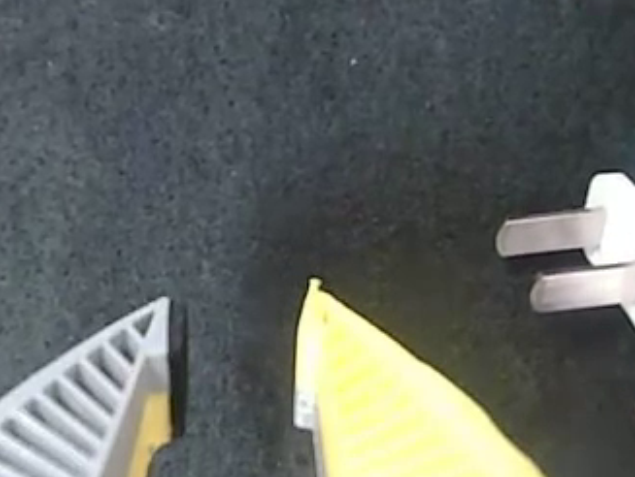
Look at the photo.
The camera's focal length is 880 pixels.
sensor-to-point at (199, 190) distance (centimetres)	13.8
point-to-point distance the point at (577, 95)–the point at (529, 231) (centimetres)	2.2
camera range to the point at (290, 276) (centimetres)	14.0
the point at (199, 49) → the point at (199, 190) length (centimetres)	2.2
